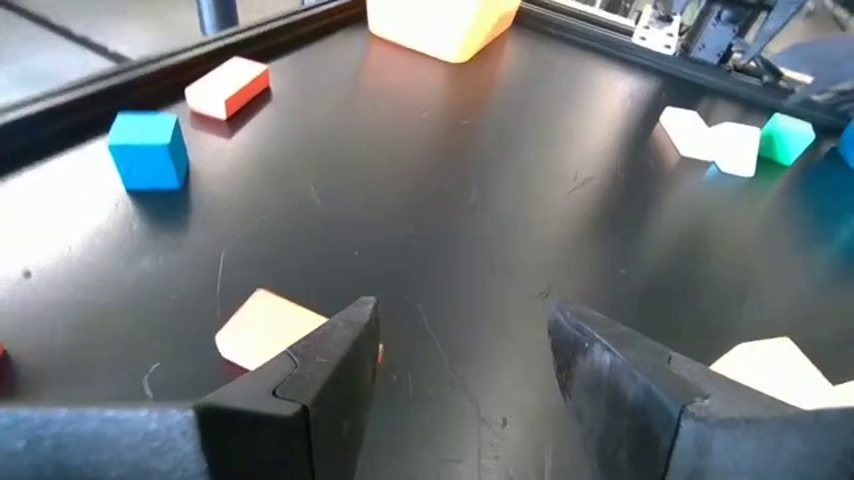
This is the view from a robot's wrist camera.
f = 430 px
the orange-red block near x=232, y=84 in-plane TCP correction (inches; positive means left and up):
5.9, 2.3
